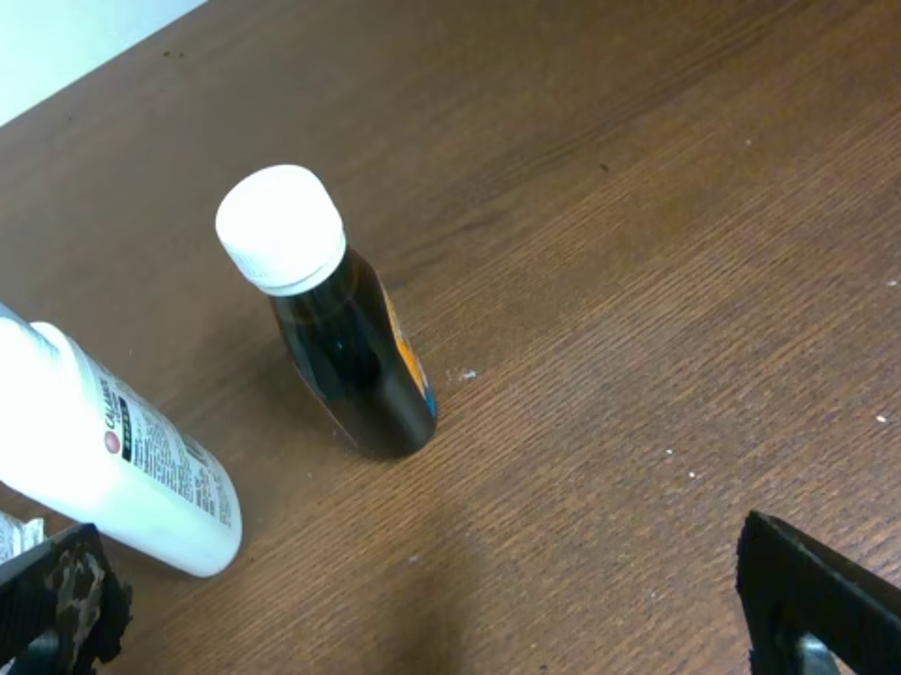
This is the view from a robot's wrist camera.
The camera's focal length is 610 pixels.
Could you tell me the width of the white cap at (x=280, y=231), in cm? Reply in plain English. Measured across, the white cap at (x=280, y=231) comes to 2.9 centimeters.
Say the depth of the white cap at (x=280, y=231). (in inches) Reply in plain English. The z-distance from the camera to the white cap at (x=280, y=231) is 5.9 inches.
